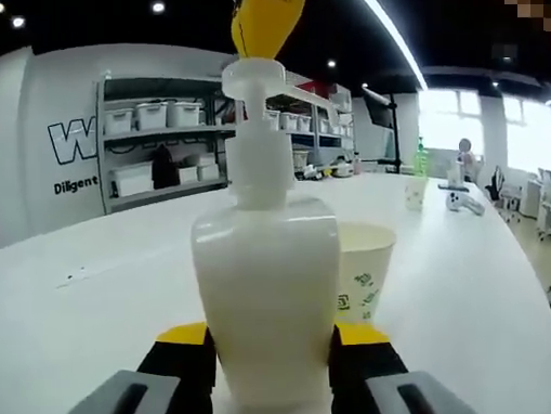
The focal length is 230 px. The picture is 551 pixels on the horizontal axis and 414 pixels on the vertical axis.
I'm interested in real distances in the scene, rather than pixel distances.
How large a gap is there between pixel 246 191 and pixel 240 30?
86mm

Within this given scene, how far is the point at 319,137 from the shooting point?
3.894m

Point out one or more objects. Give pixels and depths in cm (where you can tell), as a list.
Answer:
- white table [63, 321]
- white pump bottle [266, 288]: 8.4 cm
- paper cup [364, 283]: 14.9 cm

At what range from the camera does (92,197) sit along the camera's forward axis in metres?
2.069

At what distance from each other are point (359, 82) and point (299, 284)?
5850 mm

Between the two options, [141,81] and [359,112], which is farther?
[359,112]

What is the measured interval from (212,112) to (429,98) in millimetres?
4699

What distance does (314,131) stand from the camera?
3.723 m

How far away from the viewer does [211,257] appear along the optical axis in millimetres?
82

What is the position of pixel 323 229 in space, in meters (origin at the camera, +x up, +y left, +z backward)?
(-0.008, -0.018, -0.086)

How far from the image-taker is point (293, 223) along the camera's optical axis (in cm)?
8.6

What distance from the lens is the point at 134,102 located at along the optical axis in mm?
2192

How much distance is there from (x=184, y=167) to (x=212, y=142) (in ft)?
2.096

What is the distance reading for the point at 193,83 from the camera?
231.1 cm

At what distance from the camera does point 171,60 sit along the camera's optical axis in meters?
2.455

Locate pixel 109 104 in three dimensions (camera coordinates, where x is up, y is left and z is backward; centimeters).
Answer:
(123.7, 190.6, -195.2)

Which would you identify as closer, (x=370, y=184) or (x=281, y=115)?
(x=370, y=184)

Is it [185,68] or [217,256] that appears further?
[185,68]
